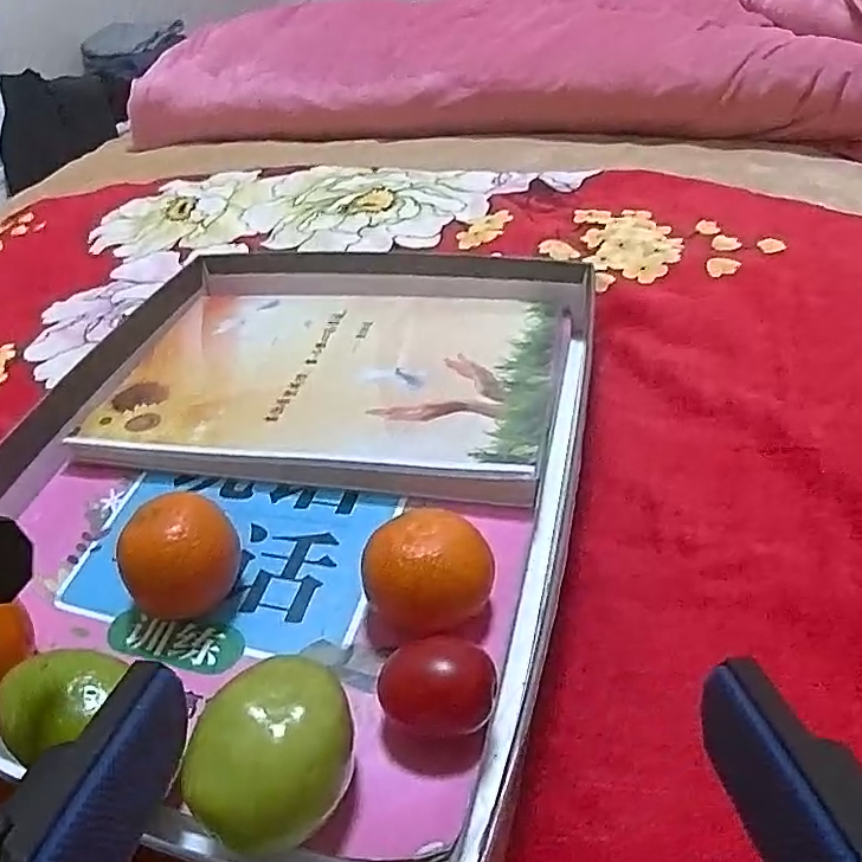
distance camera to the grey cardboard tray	10.9 in.
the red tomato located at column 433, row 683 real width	1.2 in.
